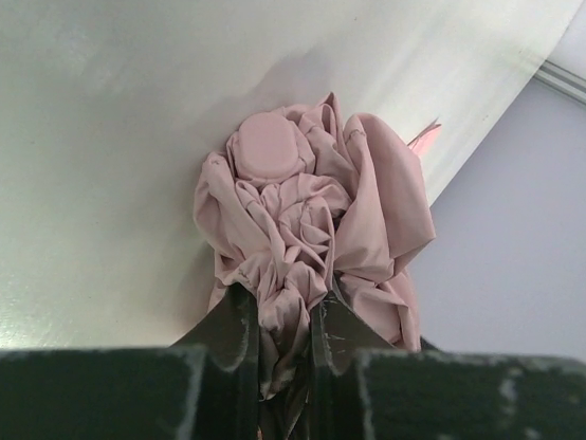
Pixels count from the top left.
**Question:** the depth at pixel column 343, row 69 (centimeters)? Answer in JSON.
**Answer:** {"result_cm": 14.5}

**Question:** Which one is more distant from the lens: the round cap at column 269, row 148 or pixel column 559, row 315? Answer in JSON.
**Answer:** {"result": "pixel column 559, row 315"}

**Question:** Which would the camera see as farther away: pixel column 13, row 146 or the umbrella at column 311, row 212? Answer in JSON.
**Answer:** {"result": "umbrella at column 311, row 212"}

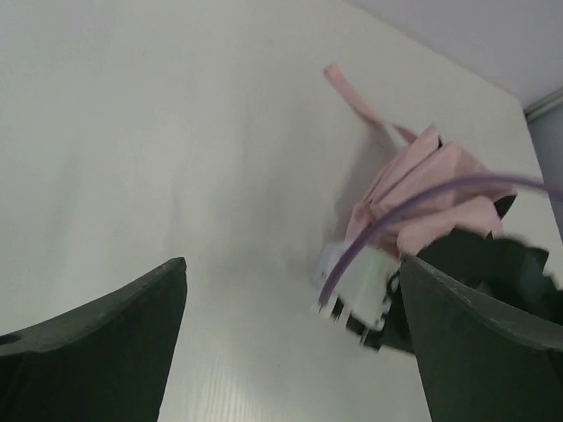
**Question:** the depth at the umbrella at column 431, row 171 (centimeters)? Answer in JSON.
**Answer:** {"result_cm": 45.9}

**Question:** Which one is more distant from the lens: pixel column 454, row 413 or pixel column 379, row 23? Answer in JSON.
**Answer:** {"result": "pixel column 379, row 23"}

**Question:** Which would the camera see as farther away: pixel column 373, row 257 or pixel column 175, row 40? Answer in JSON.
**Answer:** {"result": "pixel column 175, row 40"}

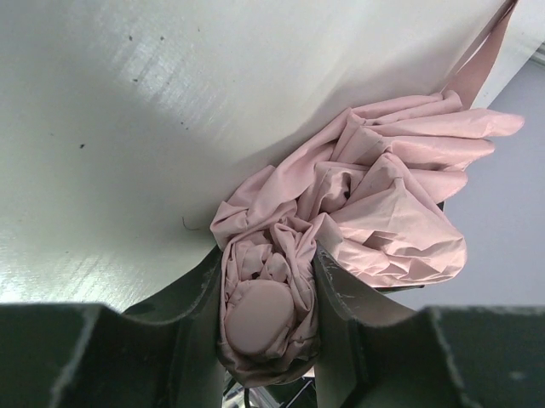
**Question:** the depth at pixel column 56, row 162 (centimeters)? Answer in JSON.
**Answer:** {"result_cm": 7.2}

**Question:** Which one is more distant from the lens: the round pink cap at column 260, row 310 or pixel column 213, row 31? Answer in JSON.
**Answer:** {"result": "round pink cap at column 260, row 310"}

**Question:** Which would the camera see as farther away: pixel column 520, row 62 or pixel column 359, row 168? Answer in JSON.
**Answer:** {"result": "pixel column 520, row 62"}

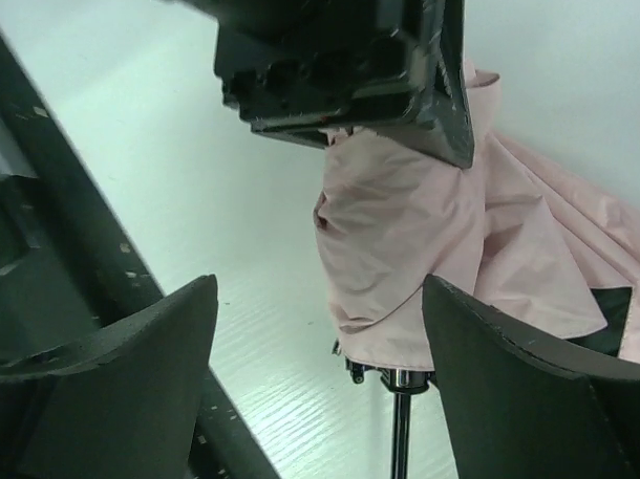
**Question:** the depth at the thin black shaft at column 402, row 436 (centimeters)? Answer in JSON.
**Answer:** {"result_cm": 23.2}

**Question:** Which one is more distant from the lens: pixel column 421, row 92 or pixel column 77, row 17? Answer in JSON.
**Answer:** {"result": "pixel column 77, row 17"}

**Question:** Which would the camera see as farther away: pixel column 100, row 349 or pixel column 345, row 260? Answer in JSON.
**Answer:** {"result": "pixel column 345, row 260"}

